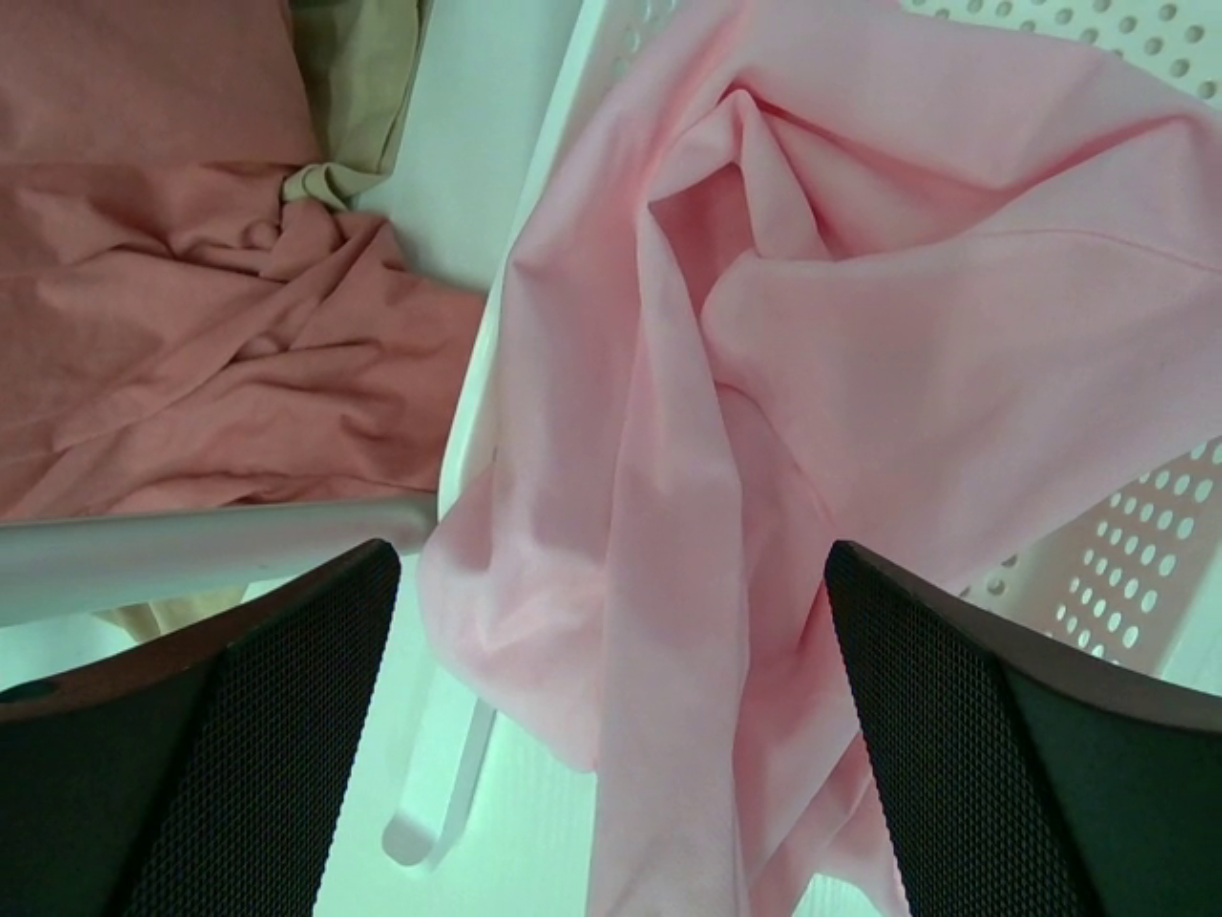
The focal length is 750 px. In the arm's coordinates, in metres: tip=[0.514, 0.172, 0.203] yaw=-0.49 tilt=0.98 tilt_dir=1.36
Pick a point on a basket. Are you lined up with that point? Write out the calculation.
Basket: pixel (1146, 554)
Spot straight below the gripper: (738, 523)
Error right in the image ≈ 0.120 m
Error up in the image ≈ -0.010 m
Image right, in the arm's axes = (cos(yaw), sin(yaw)) = (cos(-0.49), sin(-0.49)) = (0.882, -0.471)
Image up, in the arm's axes = (-sin(yaw), cos(yaw)) = (0.471, 0.882)
Move = error right × image right + error up × image up = 0.120 × (0.882, -0.471) + (-0.010) × (0.471, 0.882) = (0.101, -0.065) m
Goal = tip + move = (0.514, 0.172) + (0.101, -0.065) = (0.615, 0.107) m
Distance to move = √(0.101² + (-0.065)²) = 0.120 m
Lined up (within 0.02 m)? 0.120 ≥ 0.02, so no
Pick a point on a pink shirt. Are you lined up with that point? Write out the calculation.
Pink shirt: pixel (764, 344)
Spot straight below the gripper: (738, 523)
Error right in the image ≈ 0.006 m
Error up in the image ≈ 0.060 m
Image right, in the arm's axes = (cos(yaw), sin(yaw)) = (cos(-0.49), sin(-0.49)) = (0.882, -0.471)
Image up, in the arm's axes = (-sin(yaw), cos(yaw)) = (0.471, 0.882)
Move = error right × image right + error up × image up = 0.006 × (0.882, -0.471) + 0.060 × (0.471, 0.882) = (0.034, 0.050) m
Goal = tip + move = (0.514, 0.172) + (0.034, 0.050) = (0.548, 0.222) m
Distance to move = √(0.034² + 0.050²) = 0.060 m
Lined up (within 0.02 m)? 0.060 ≥ 0.02, so no
